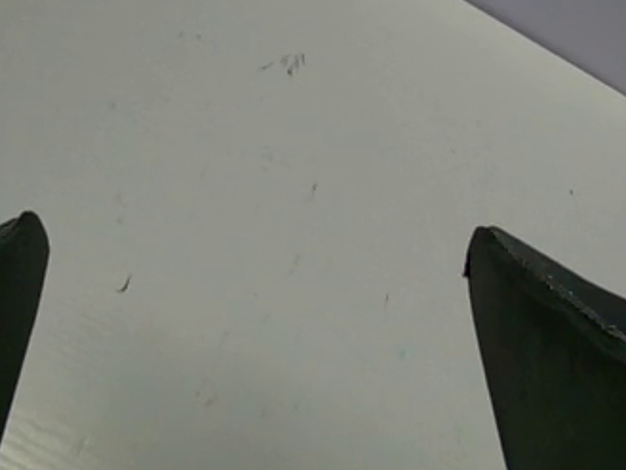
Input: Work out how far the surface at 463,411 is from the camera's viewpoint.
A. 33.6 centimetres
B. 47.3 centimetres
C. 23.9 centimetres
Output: B
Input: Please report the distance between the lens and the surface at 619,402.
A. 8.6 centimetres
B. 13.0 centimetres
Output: A
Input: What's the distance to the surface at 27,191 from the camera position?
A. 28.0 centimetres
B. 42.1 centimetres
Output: B
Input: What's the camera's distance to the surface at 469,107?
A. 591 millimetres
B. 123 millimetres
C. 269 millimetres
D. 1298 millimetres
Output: A
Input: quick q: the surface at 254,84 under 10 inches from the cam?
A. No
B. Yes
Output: A
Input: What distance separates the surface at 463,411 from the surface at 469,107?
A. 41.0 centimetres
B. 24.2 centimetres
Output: B
